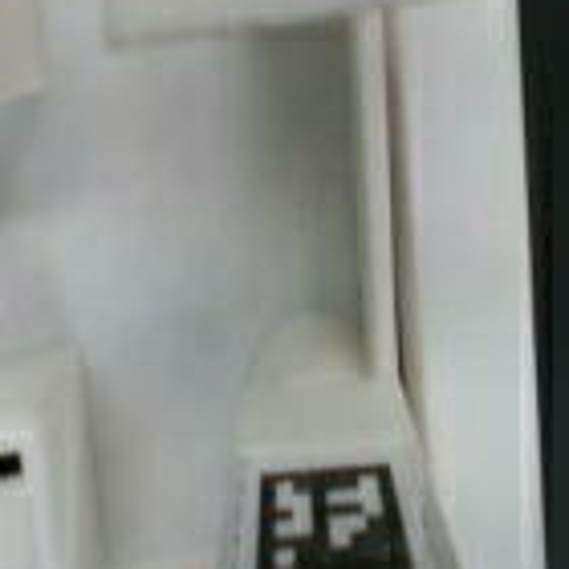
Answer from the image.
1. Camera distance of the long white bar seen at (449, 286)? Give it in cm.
Approx. 11.5 cm
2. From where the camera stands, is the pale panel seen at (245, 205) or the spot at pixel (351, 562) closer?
The spot at pixel (351, 562)
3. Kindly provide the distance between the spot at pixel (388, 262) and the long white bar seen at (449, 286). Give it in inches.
Approx. 0.4 in
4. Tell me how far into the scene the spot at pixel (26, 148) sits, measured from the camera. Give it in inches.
Approx. 5.5 in
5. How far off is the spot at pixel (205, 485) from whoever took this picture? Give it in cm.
Approx. 14.8 cm
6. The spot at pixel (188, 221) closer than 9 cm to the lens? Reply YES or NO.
NO
